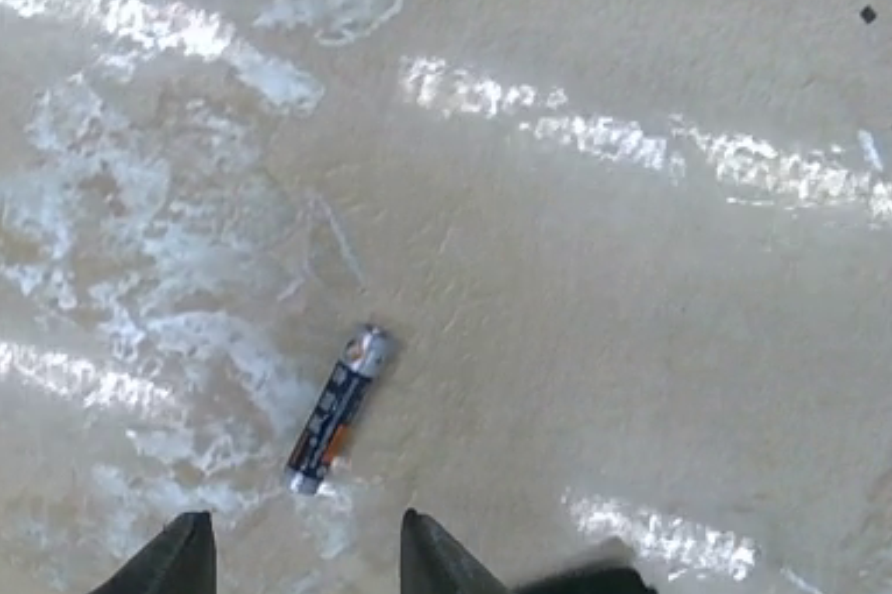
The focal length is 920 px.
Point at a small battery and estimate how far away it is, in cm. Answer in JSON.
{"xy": [371, 345], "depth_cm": 20.8}
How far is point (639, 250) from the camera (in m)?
0.203
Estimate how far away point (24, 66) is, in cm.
21.1
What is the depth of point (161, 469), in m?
0.231
